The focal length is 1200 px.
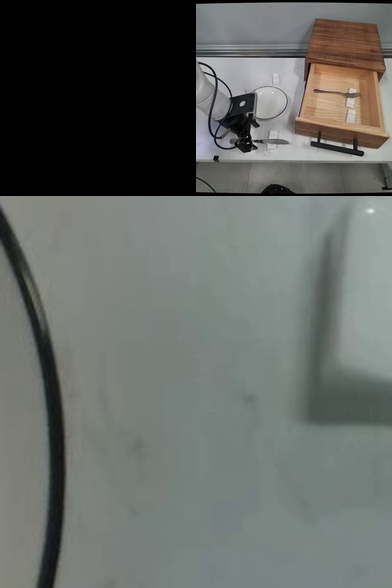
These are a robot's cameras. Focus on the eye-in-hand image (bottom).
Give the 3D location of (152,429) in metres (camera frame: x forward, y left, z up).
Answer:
(0.208, 0.008, -0.007)

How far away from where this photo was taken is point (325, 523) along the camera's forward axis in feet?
0.667

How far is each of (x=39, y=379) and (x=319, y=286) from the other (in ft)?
0.165

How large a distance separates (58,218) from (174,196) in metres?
0.020

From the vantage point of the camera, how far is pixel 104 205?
213 mm

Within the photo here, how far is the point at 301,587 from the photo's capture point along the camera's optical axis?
7.97 inches

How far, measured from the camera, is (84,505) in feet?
0.680

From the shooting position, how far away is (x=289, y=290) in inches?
8.21

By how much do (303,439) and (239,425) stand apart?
1.1cm

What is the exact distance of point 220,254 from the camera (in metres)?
0.210

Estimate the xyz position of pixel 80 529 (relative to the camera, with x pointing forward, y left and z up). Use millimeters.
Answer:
(207, 20, -23)

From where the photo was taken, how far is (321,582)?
0.202m

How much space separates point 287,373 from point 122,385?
0.093 feet

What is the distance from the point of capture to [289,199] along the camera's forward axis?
0.210 metres

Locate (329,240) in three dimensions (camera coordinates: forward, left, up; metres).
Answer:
(0.209, -0.023, 0.026)

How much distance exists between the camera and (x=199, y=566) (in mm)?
204
